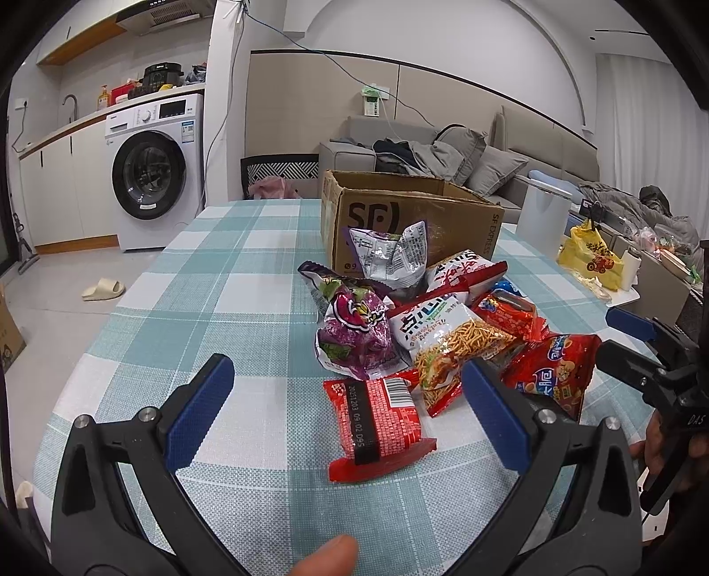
range the noodle-snack bag at pixel 452,341 to the barcode at pixel 399,393:
51 mm
Euclidean the spot at 367,364–the teal-and-white checked tabletop at pixel 213,293:
188 mm
true distance the spot at 459,352 to the spot at 198,113:
1471 mm
the noodle-snack bag at pixel 452,341 distance from viewpoint:
170 mm
spatial distance the spot at 400,410 to the spot at 368,364:
50 mm
d(the spot at 247,437, the spot at 244,79):
1910 mm
